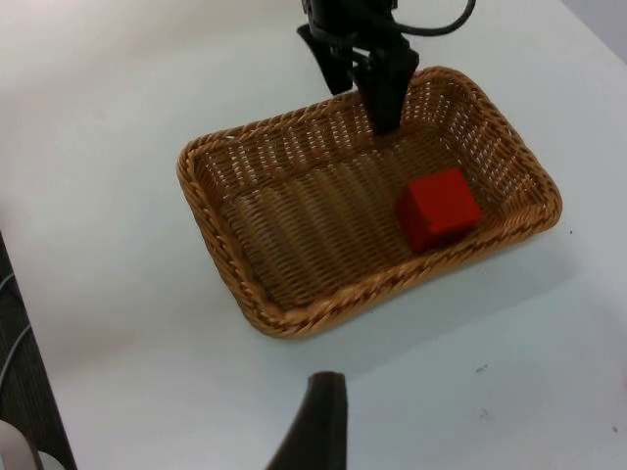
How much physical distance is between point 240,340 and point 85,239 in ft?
0.528

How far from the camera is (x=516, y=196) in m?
0.541

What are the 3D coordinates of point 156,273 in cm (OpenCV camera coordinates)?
(-13.1, 1.8, 50.2)

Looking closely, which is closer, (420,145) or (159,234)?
(159,234)

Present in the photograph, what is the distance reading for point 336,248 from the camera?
51.9 cm

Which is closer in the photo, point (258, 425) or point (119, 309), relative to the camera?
point (258, 425)

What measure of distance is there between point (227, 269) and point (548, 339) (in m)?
0.279

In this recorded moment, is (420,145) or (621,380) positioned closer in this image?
(621,380)

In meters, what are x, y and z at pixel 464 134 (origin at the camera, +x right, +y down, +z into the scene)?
(0.147, -0.113, 0.577)

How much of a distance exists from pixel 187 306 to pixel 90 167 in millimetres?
168

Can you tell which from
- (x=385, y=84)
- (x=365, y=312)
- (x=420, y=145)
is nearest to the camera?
(x=385, y=84)

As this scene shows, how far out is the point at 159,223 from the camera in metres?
0.526

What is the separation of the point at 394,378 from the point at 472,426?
69 millimetres

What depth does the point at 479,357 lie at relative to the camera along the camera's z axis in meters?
0.496

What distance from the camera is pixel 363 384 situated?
0.474m

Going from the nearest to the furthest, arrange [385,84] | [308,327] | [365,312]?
1. [308,327]
2. [385,84]
3. [365,312]

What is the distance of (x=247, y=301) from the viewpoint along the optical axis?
43.4cm

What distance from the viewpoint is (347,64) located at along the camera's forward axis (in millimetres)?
474

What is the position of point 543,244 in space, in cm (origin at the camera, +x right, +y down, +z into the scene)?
(21.5, -0.7, 56.1)

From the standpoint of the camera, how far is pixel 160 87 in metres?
0.604

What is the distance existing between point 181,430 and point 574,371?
12.62 inches

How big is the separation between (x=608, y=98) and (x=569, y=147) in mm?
98

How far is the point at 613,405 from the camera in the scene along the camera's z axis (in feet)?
1.604
